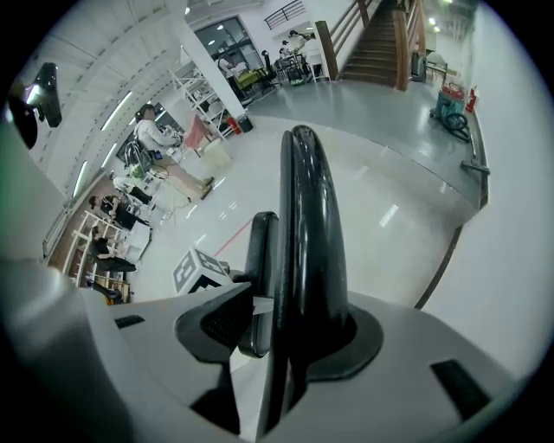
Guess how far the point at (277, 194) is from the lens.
1.304 m
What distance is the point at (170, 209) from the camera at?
2.243 m
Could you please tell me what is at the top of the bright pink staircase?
The staircase is actually brown rather than pink, and its top is out of view.
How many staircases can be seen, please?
There is one staircase in view.
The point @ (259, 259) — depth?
0.291 m
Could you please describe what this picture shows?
A fisheye view past a gripper's black fingers shows a bright indoor workspace with a glossy grey floor, several people near equipment on the left, and a brown staircase in the background.
